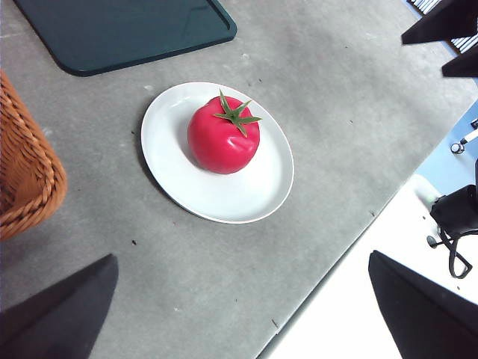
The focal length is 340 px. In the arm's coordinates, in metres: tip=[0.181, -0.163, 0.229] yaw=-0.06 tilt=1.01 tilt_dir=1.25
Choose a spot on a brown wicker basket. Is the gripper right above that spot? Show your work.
Brown wicker basket: pixel (32, 172)
Spot straight below the gripper: (152, 348)
Offset right in the image ≈ -0.118 m
Offset up in the image ≈ 0.108 m
Image right, in the arm's axes = (cos(yaw), sin(yaw)) = (cos(-0.06), sin(-0.06)) = (0.998, -0.060)
Image up, in the arm's axes = (-sin(yaw), cos(yaw)) = (0.060, 0.998)
Move = offset right × image right + offset up × image up = -0.118 × (0.998, -0.060) + 0.108 × (0.060, 0.998) = (-0.111, 0.115) m
Target = tip + move = (0.181, -0.163) + (-0.111, 0.115) = (0.070, -0.048) m
Distance to move = √((-0.111)² + 0.115²) = 0.160 m
Lined up (within 0.02 m)? 0.160 ≥ 0.02, so no
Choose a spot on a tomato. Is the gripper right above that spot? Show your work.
Tomato: pixel (222, 129)
Spot straight below the gripper: (152, 348)
Offset right in the image ≈ 0.029 m
Offset up in the image ≈ 0.193 m
Image right, in the arm's axes = (cos(yaw), sin(yaw)) = (cos(-0.06), sin(-0.06)) = (0.998, -0.060)
Image up, in the arm's axes = (-sin(yaw), cos(yaw)) = (0.060, 0.998)
Move = offset right × image right + offset up × image up = 0.029 × (0.998, -0.060) + 0.193 × (0.060, 0.998) = (0.041, 0.191) m
Target = tip + move = (0.181, -0.163) + (0.041, 0.191) = (0.222, 0.028) m
Distance to move = √(0.041² + 0.191²) = 0.195 m
Lined up (within 0.02 m)? 0.195 ≥ 0.02, so no
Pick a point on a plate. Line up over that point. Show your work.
Plate: pixel (244, 196)
Spot straight below the gripper: (152, 348)
Offset right in the image ≈ 0.078 m
Offset up in the image ≈ 0.161 m
Image right, in the arm's axes = (cos(yaw), sin(yaw)) = (cos(-0.06), sin(-0.06)) = (0.998, -0.060)
Image up, in the arm's axes = (-sin(yaw), cos(yaw)) = (0.060, 0.998)
Move = offset right × image right + offset up × image up = 0.078 × (0.998, -0.060) + 0.161 × (0.060, 0.998) = (0.088, 0.156) m
Target = tip + move = (0.181, -0.163) + (0.088, 0.156) = (0.269, -0.007) m
Distance to move = √(0.088² + 0.156²) = 0.179 m
Already lined up (within 0.02 m)? 0.179 ≥ 0.02, so no
